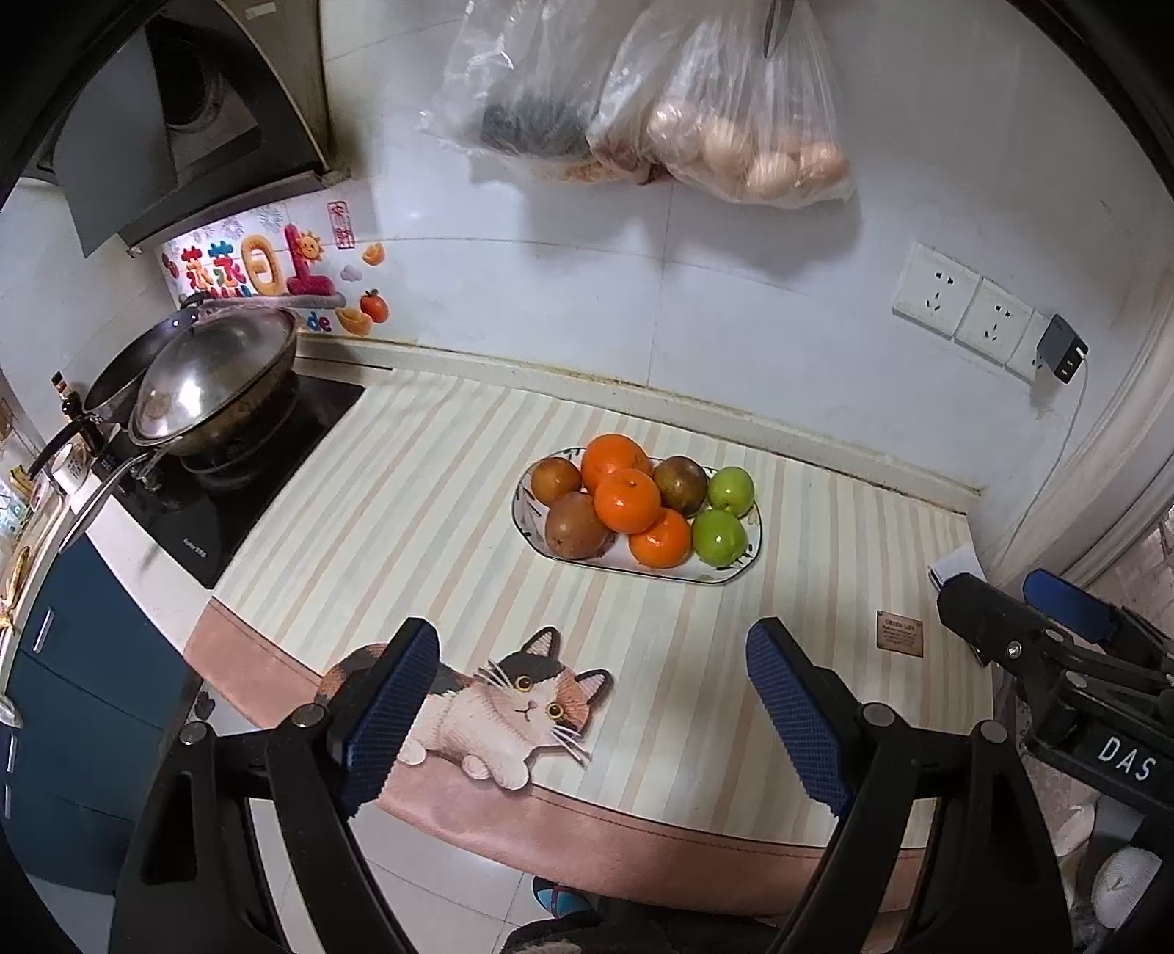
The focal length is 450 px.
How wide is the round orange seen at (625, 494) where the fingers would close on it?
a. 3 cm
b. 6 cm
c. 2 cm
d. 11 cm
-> b.
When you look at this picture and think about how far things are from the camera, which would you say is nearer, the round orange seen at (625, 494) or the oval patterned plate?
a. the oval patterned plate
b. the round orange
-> b.
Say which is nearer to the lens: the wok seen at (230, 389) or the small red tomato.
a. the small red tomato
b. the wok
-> b.
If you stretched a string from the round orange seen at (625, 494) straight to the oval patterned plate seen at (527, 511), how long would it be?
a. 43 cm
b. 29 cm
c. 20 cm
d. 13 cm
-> d.
